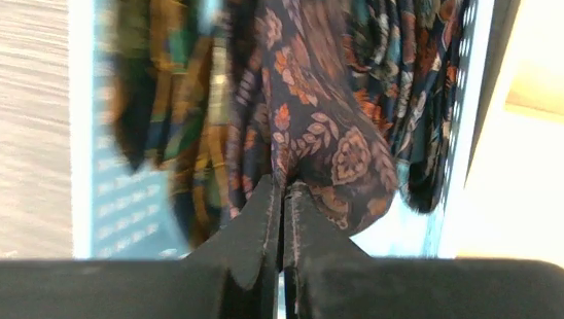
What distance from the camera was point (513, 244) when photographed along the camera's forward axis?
27.0 centimetres

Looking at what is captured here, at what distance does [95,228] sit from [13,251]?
204 millimetres

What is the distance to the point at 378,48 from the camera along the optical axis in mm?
240

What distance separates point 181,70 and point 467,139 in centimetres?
18.4

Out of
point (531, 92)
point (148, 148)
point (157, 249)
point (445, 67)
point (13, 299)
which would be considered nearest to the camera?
point (13, 299)

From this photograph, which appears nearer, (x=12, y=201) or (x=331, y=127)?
(x=331, y=127)

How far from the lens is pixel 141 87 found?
27.9 cm

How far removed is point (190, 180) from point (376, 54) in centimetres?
14.6

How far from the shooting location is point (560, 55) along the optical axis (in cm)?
23.9

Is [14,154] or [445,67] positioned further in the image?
[14,154]

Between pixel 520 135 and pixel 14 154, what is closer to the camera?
pixel 520 135

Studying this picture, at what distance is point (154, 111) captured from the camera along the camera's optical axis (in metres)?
0.294

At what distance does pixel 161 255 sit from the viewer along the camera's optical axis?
1.149ft

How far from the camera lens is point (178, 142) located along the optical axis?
11.53 inches

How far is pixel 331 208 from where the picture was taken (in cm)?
14.7

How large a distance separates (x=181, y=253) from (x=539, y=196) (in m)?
0.255

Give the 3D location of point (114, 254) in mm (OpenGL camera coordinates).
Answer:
(-110, -62, -299)

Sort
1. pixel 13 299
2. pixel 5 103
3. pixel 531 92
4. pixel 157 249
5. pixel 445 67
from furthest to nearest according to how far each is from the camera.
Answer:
pixel 5 103 > pixel 157 249 > pixel 531 92 > pixel 445 67 > pixel 13 299

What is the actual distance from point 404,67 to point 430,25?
0.024m

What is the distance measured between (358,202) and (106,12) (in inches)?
7.19

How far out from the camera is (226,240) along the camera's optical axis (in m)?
0.090

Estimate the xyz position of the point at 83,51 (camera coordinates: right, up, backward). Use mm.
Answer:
(-111, 61, -248)

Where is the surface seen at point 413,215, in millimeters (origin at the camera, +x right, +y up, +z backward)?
(85, -36, -290)
